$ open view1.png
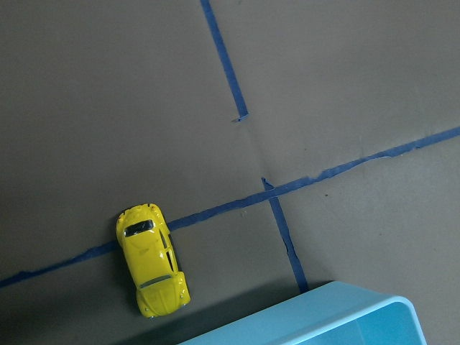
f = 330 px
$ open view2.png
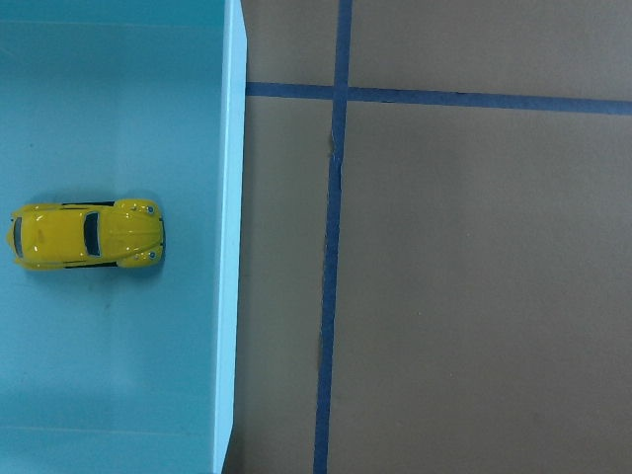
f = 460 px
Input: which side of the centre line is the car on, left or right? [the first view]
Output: left
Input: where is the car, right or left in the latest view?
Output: left
